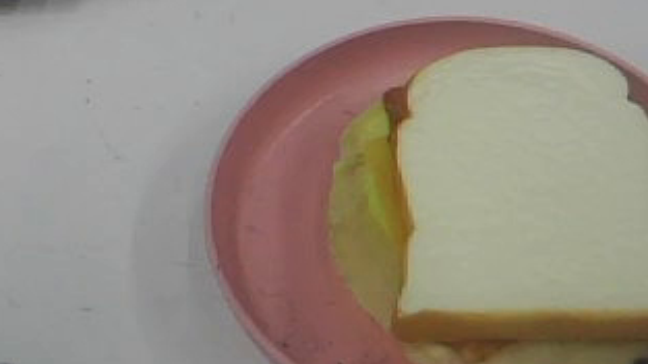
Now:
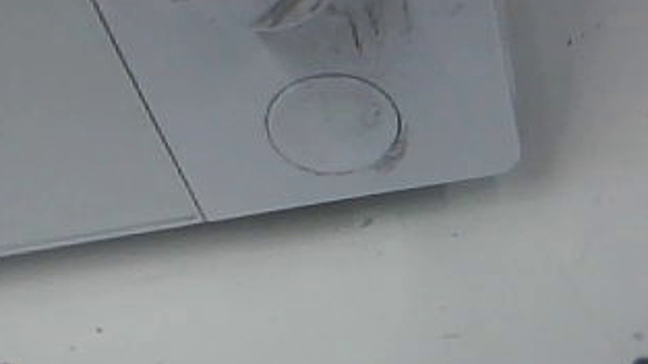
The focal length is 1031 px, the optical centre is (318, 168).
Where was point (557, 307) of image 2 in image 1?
[57, 64]
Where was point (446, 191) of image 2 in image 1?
[17, 2]
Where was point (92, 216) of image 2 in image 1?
out of view
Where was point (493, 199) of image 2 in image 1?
[42, 9]
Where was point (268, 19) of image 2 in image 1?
out of view
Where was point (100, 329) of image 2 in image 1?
out of view
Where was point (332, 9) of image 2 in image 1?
out of view
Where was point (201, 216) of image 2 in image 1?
out of view
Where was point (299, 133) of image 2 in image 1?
out of view
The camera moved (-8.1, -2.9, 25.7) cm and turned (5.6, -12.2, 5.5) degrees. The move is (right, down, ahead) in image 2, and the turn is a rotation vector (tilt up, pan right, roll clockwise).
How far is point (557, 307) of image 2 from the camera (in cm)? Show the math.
Match in image 1: (57, 64)
Lens distortion: small
With the camera's turn undone = (57, 64) rotated by (-5.6, 12.2, -5.5) degrees = (279, 181)
Shift in x = 279 - 557 = -278 px
Pixels from centre = 279 - 318 = -39 px
Depth = (focal length · move right - pixels from centre · move ahead) / shift = (1031 · (-8.1) - (-39) · 25.7) / (-278) = (-8351.1 - (-1002.3)) / (-278) = -7348.8 / (-278) = 26.4 cm
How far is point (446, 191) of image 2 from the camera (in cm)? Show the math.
Match in image 1: (17, 2)
Lens distortion: small
With the camera's turn undone = (17, 2) rotated by (-5.6, 12.2, -5.5) degrees = (237, 127)
Shift in x = 237 - 446 = -209 px
Pixels from centre = 237 - 318 = -81 px
Depth = (focal length · move right - pixels from centre · move ahead) / shift = (1031 · (-8.1) - (-81) · 25.7) / (-209) = (-8351.1 - (-2081.7)) / (-209) = -6269.4 / (-209) = 30.0 cm
